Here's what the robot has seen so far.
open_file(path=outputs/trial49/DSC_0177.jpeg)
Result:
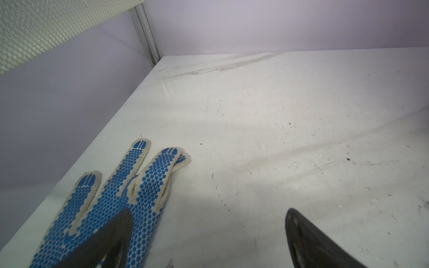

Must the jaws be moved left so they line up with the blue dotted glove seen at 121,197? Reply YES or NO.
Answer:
YES
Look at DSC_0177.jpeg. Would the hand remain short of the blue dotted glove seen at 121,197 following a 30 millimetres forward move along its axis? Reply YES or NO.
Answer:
YES
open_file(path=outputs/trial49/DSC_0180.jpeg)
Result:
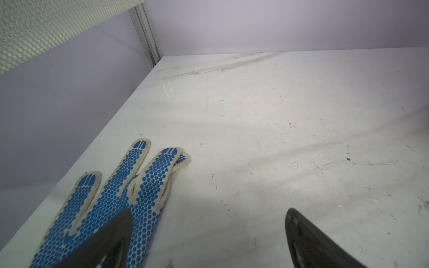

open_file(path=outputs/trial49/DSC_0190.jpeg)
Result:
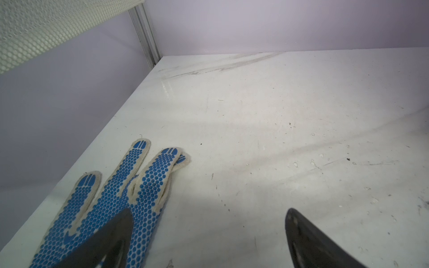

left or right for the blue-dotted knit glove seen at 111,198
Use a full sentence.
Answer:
In this image, the blue-dotted knit glove seen at 111,198 sits on the gripper's left.
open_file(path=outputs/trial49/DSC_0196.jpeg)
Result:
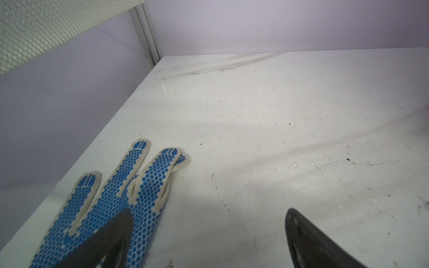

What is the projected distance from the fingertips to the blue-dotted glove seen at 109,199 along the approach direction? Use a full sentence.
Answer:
Only counting the approach direction, the blue-dotted glove seen at 109,199 is forward of the fingertip plane by 60 millimetres.
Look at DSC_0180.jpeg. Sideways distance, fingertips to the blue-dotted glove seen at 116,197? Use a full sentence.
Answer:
The lateral shift required before the jaws line up with the blue-dotted glove seen at 116,197 is 104 millimetres left.
